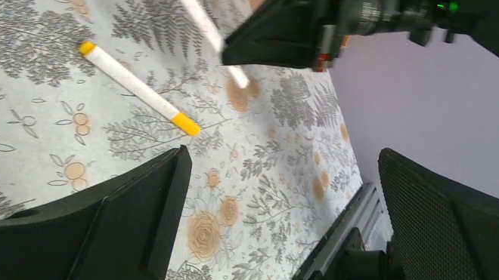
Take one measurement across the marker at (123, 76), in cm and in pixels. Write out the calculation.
Actual span ≈ 12.1 cm
Endpoints: (81, 43), (196, 134)
Span in the image = √((196 - 81)² + (134 - 43)²) = 147 px
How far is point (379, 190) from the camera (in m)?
0.800
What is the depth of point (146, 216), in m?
0.103
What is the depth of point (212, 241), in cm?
30.4
